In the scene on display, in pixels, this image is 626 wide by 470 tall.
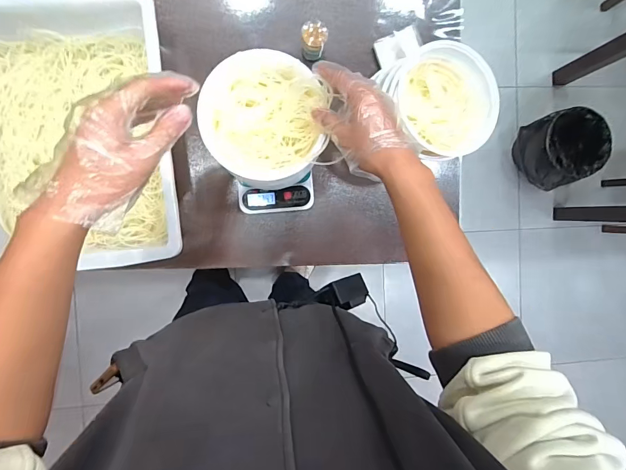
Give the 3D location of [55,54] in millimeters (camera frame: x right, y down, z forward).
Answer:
(-454, -319, 674)

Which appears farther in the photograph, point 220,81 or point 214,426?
point 220,81

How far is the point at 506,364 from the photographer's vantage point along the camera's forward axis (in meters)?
0.313

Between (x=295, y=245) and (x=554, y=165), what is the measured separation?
100.6cm

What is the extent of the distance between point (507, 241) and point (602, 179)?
0.473 meters

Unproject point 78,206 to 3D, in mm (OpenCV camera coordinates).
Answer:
(-197, -24, 324)

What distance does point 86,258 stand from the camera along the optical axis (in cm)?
58.1

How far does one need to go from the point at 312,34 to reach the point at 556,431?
0.685m

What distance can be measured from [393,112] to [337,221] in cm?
36.6

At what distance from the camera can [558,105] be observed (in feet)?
4.841

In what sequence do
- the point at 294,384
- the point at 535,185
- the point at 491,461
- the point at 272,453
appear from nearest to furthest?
1. the point at 491,461
2. the point at 272,453
3. the point at 294,384
4. the point at 535,185

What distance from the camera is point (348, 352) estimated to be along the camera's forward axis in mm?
460

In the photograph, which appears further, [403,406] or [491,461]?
[403,406]

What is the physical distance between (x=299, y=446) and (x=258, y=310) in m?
0.303

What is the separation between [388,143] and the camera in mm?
408

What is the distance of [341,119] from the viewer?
0.437 m

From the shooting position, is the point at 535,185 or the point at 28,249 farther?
the point at 535,185

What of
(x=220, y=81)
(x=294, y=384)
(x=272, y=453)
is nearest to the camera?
(x=272, y=453)

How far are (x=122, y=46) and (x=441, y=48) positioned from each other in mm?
551

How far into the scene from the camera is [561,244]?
1480 mm

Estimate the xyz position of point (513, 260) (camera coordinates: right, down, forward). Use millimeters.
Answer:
(829, 103, 1523)

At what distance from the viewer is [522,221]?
150.3 centimetres

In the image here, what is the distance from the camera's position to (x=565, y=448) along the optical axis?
0.886 ft
